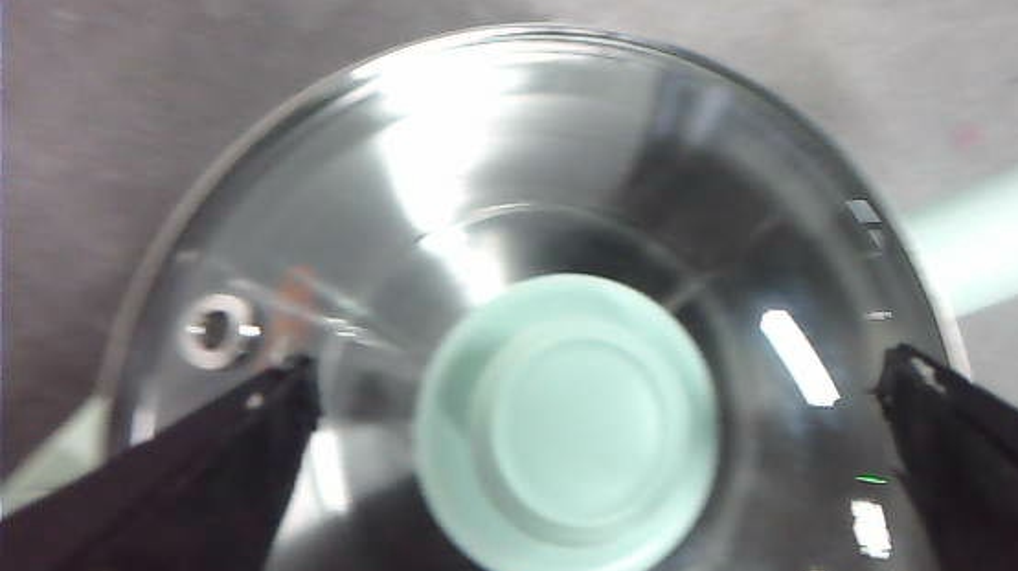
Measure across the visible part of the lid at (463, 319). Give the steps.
Physical size ≈ 15.1 cm
Edges: (122, 317), (936, 322)
Size in the image = √((936 − 122)² + (322 − 317)²) = 814 px
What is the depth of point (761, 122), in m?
0.174
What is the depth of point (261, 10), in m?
0.319
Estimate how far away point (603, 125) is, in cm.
17.8
